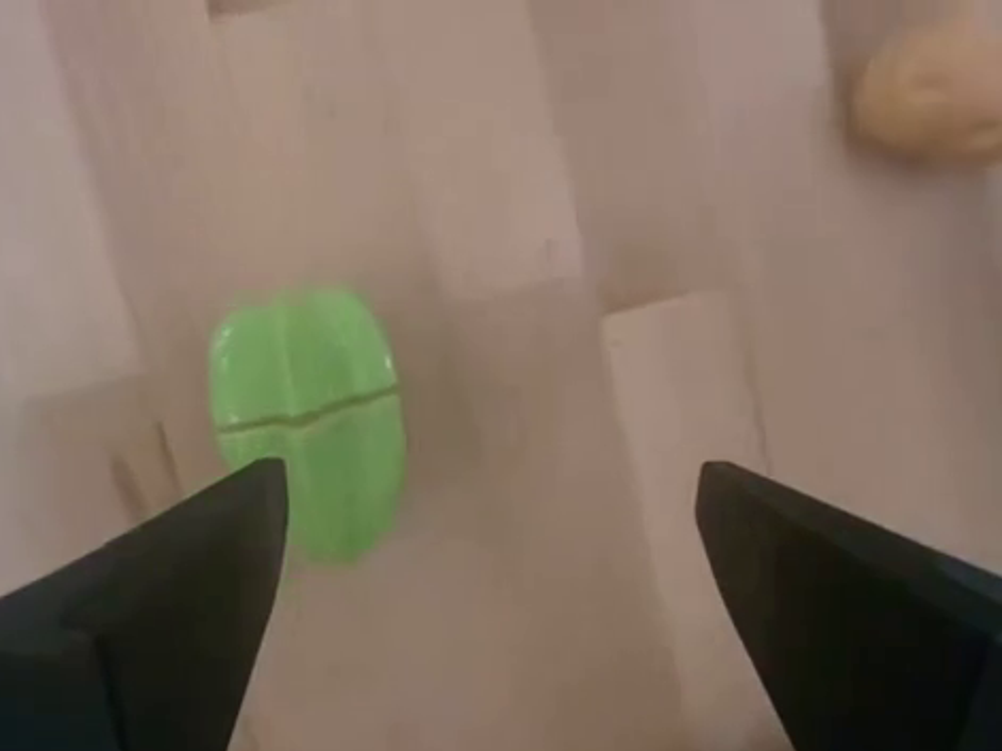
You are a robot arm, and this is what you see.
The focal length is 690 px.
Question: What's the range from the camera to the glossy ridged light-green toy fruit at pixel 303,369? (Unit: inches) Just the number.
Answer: 7.2

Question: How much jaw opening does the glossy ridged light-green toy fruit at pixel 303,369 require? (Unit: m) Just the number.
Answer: 0.049

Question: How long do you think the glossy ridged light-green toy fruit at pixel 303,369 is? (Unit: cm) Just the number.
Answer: 7.4

